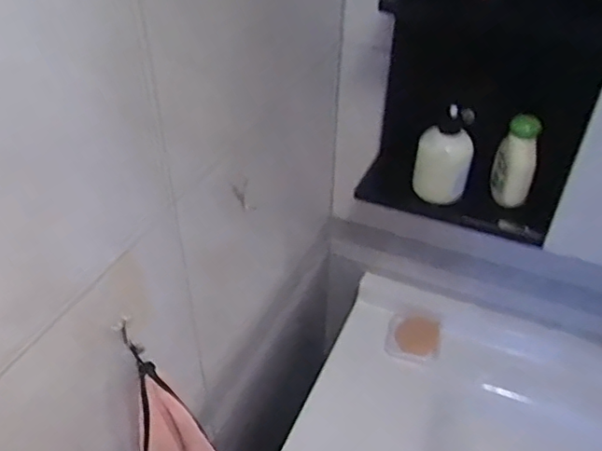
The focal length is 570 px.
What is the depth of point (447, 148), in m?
0.678
